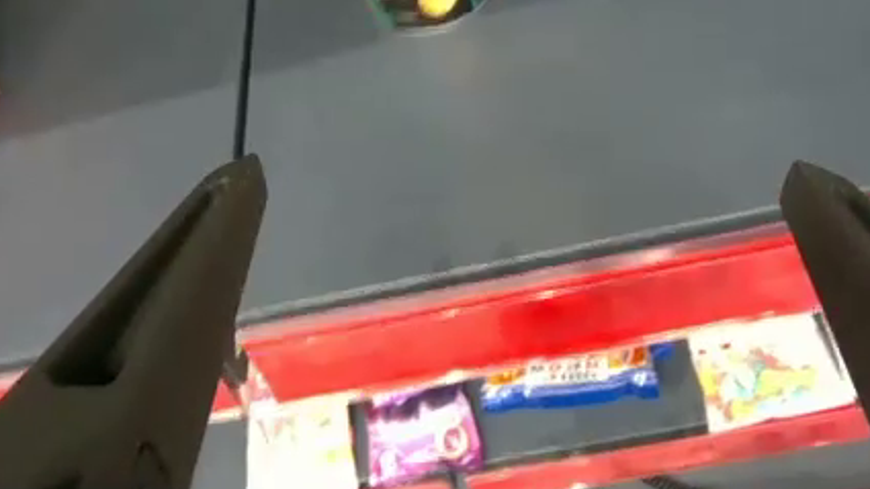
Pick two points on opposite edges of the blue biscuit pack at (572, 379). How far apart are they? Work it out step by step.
True size ≈ 15.8 cm
Opposite edges: (482, 389), (653, 371)
Apparent size = √((653 − 482)² + (389 − 371)²) = 172 px
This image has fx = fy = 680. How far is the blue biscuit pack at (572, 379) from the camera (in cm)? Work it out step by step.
Depth = focal length × true size / apparent size = 680 × 15.8 / 172 = 62.5 cm
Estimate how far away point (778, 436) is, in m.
0.603
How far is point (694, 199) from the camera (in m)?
0.258
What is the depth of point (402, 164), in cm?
29.8
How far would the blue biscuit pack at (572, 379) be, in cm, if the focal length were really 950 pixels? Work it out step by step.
Depth = focal length × true size / apparent size = 950 × 15.8 / 172 = 87.3 cm
